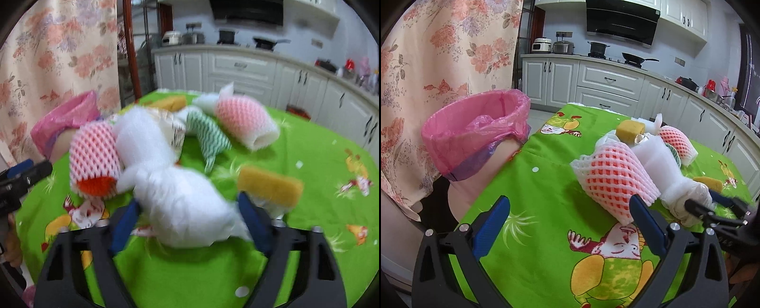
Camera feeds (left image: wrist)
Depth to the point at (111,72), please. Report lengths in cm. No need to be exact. Estimated at 55 cm.
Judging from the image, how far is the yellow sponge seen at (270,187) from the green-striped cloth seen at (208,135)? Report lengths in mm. Approximately 104 mm.
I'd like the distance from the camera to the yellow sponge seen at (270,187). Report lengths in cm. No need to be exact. 11 cm or so.
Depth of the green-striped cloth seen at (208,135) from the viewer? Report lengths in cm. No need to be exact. Around 19 cm.
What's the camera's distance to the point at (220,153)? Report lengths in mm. Close to 214 mm.
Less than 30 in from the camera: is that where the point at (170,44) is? no
